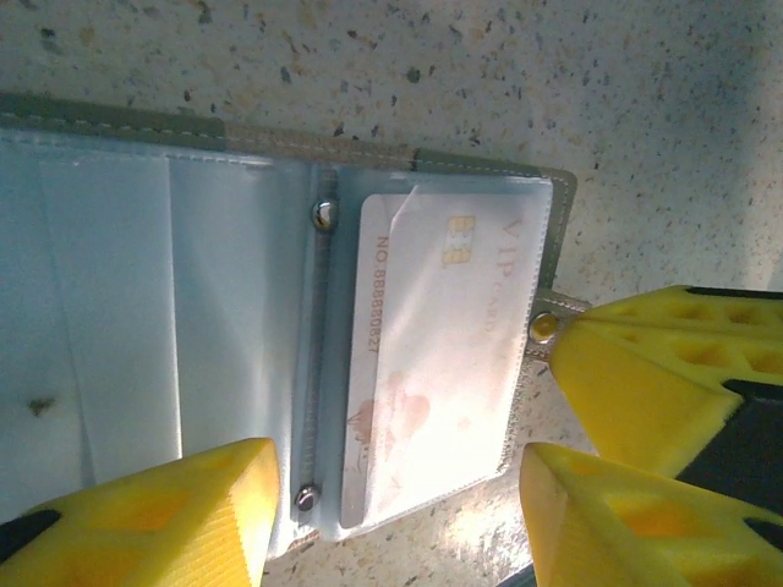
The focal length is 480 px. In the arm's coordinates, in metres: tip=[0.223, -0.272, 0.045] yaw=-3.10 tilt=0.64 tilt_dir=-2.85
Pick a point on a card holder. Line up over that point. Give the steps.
Card holder: pixel (184, 280)
Where the gripper would land: (343, 416)
Error right in the image ≈ -0.029 m
Error up in the image ≈ 0.037 m
Image right, in the arm's axes = (cos(yaw), sin(yaw)) = (cos(-3.10), sin(-3.10)) = (-0.999, -0.042)
Image up, in the arm's axes = (-sin(yaw), cos(yaw)) = (0.042, -0.999)
Move = error right × image right + error up × image up = -0.029 × (-0.999, -0.042) + 0.037 × (0.042, -0.999) = (0.031, -0.036) m
New position = tip + move = (0.223, -0.272) + (0.031, -0.036) = (0.254, -0.308) m
Distance to move = √(0.031² + (-0.036)²) = 0.048 m
Lined up to begin with (within 0.02 m)? 0.048 ≥ 0.02, so no
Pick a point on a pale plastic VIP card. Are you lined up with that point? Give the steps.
Pale plastic VIP card: pixel (463, 257)
Where the gripper would land: (343, 416)
Error right in the image ≈ 0.031 m
Error up in the image ≈ 0.034 m
Image right, in the arm's axes = (cos(yaw), sin(yaw)) = (cos(-3.10), sin(-3.10)) = (-0.999, -0.042)
Image up, in the arm's axes = (-sin(yaw), cos(yaw)) = (0.042, -0.999)
Move = error right × image right + error up × image up = 0.031 × (-0.999, -0.042) + 0.034 × (0.042, -0.999) = (-0.030, -0.035) m
New position = tip + move = (0.223, -0.272) + (-0.030, -0.035) = (0.193, -0.307) m
Distance to move = √((-0.030)² + (-0.035)²) = 0.046 m
Lined up (within 0.02 m)? 0.046 ≥ 0.02, so no
